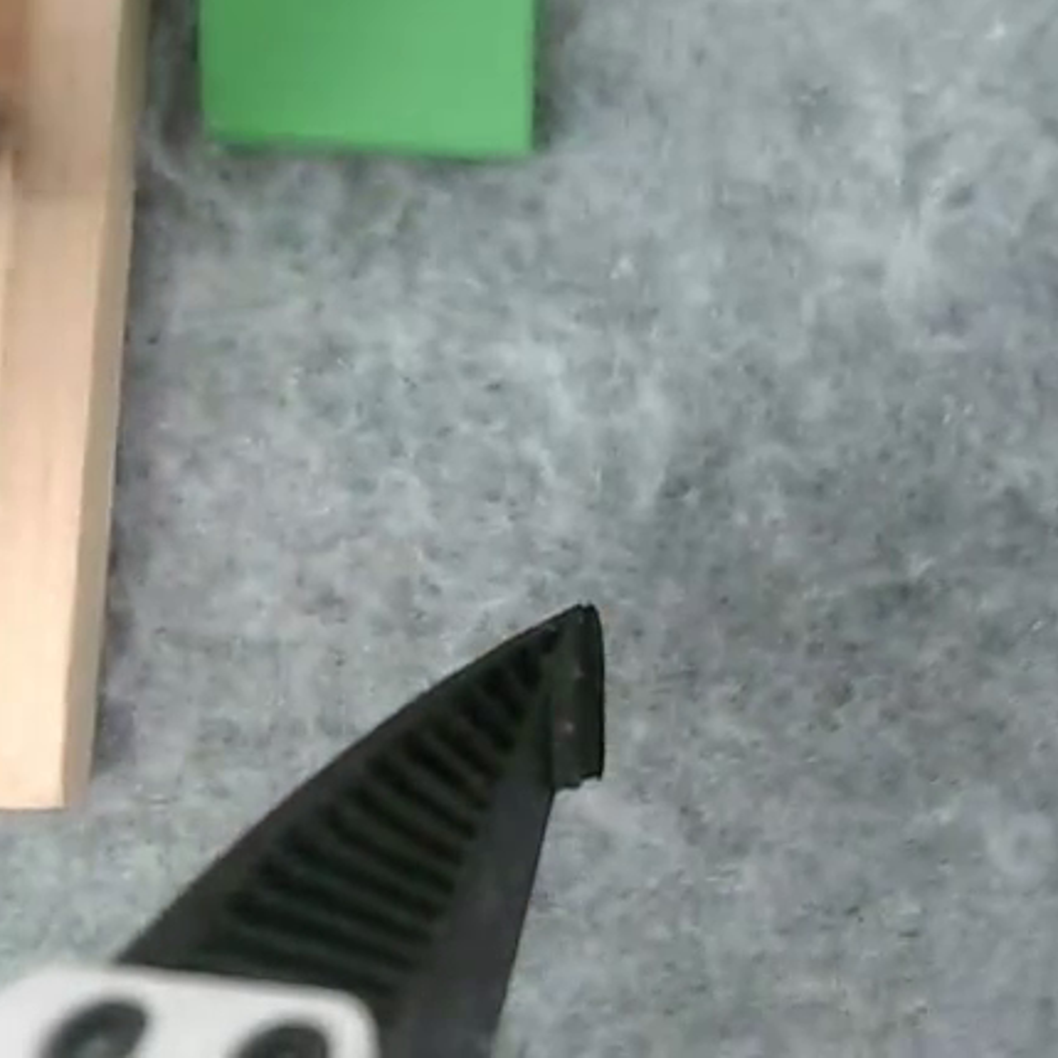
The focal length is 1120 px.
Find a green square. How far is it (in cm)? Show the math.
Position in the image: (363, 11)
Opposite edges: (198, 17), (533, 17)
Span in pixels = 533 - 198 = 335 px
True span ≈ 3.9 cm
Distance = focal length * true span / span in pixels = 1120 * 3.9 / 335 = 13.0 cm
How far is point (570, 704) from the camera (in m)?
0.12
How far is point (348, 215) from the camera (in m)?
0.14
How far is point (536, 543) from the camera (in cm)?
14.5
